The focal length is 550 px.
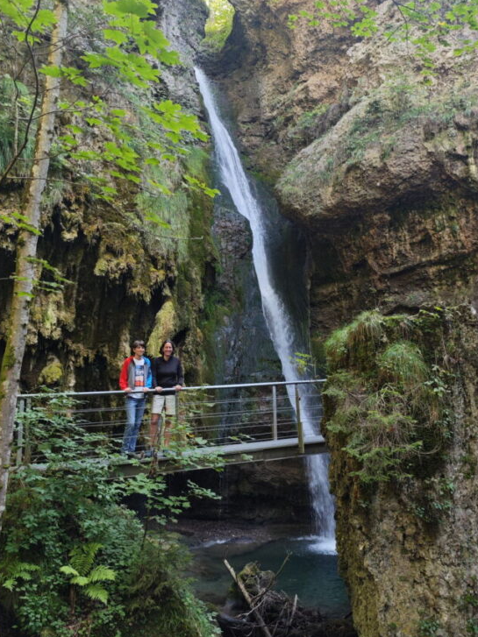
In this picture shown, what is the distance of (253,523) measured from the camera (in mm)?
13554

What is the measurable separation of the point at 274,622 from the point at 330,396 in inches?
122

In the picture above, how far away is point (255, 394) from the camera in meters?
13.6

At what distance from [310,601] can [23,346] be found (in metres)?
6.68

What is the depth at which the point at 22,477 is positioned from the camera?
17.9 ft

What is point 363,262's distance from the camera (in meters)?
14.2

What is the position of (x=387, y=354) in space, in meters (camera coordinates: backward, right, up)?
(-5.23, 1.42, -0.34)

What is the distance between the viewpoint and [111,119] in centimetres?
367

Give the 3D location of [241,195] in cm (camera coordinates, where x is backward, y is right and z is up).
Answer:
(-1687, 9, 387)

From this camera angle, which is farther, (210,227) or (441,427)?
(210,227)

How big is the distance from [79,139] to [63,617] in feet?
29.3

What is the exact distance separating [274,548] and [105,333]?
565 cm

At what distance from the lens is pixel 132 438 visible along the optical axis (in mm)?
7315

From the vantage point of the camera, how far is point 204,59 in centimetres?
2139

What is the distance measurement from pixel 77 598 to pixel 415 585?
3.00 m

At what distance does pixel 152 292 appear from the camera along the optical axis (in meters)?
11.5

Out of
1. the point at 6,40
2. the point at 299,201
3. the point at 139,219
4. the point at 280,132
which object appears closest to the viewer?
the point at 6,40

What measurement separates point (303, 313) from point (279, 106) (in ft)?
25.5

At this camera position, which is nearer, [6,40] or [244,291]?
[6,40]

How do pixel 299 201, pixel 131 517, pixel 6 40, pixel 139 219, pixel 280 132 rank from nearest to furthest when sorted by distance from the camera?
pixel 6 40
pixel 131 517
pixel 139 219
pixel 299 201
pixel 280 132

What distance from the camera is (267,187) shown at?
1767cm

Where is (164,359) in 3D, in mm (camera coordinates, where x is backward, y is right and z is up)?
(-7697, -1029, -555)

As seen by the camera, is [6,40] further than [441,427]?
No
